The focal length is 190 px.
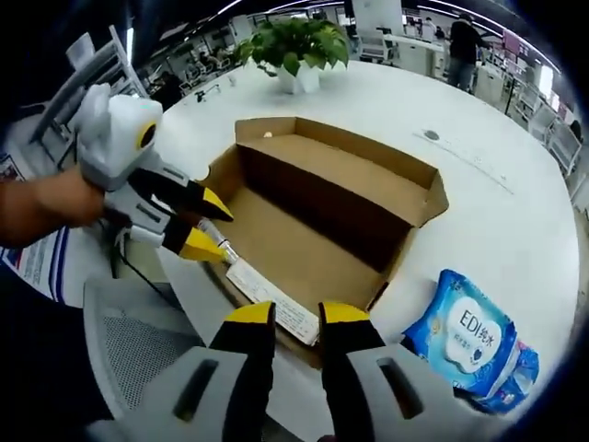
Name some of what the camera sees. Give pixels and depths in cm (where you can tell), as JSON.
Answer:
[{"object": "box", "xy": [322, 198], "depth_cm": 24.0}, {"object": "grey mesh chair", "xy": [137, 349]}, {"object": "potted plant", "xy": [294, 46]}]

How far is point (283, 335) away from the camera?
153 mm

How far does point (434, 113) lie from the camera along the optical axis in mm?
388

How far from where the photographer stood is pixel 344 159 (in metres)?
0.291

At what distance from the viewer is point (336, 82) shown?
0.592 m

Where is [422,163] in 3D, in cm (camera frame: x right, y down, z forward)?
(20.1, -8.6, 24.9)

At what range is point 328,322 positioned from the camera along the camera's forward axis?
82 millimetres

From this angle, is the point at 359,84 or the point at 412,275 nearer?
the point at 412,275

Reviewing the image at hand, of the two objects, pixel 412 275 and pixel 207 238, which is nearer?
pixel 207 238

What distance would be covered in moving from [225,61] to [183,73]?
4.377 ft

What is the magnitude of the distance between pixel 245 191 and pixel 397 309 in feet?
1.028

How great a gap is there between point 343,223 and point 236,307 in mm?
184

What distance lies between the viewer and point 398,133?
36.3 cm

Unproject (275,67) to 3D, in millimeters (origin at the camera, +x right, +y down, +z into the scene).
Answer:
(-62, -476, 477)

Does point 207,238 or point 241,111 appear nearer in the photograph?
point 207,238

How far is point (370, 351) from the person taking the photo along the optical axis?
0.055 meters

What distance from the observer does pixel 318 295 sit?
224mm

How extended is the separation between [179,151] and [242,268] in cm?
56.3
